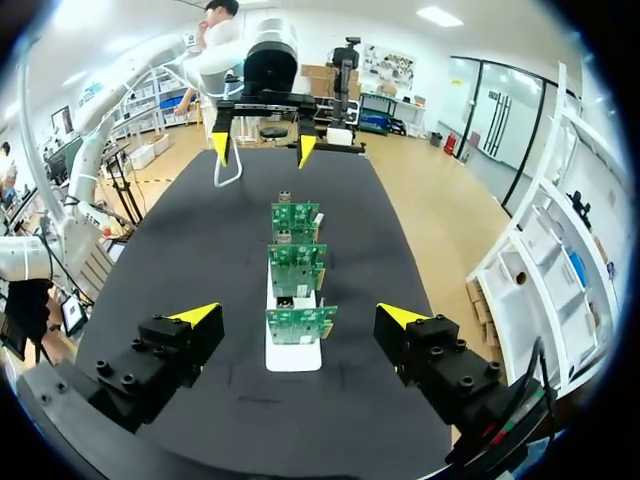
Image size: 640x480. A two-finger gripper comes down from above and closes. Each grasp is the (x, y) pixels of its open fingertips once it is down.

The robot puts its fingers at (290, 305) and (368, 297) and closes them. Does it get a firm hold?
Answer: No

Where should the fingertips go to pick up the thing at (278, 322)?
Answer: [[256, 323], [341, 311]]

